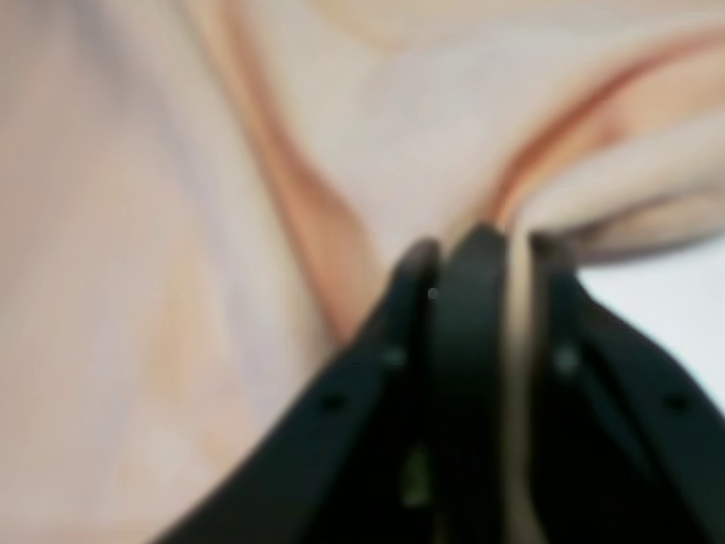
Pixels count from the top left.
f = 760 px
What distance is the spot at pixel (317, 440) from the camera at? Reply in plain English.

Approximately 0.079 m.

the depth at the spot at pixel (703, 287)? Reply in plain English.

It's 0.146 m away.

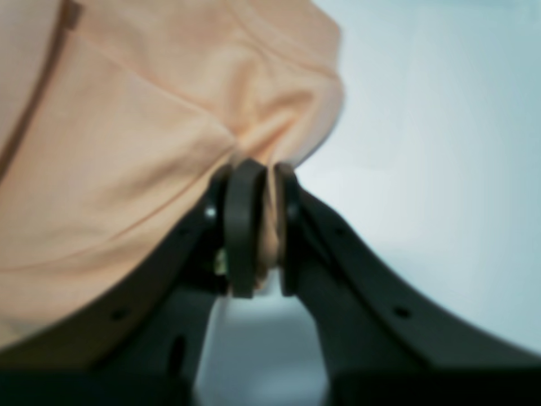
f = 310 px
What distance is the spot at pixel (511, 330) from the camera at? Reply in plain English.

Approximately 0.138 m.

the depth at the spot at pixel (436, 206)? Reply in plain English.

It's 0.143 m away.

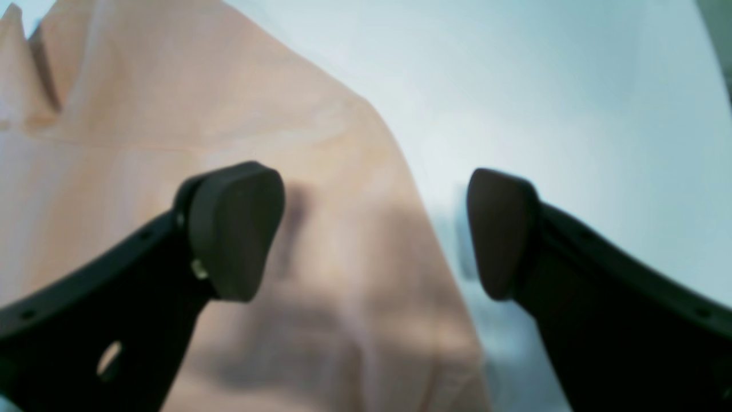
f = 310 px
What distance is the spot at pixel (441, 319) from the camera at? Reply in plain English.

Approximately 0.152 m.

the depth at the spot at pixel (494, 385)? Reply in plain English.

It's 0.147 m away.

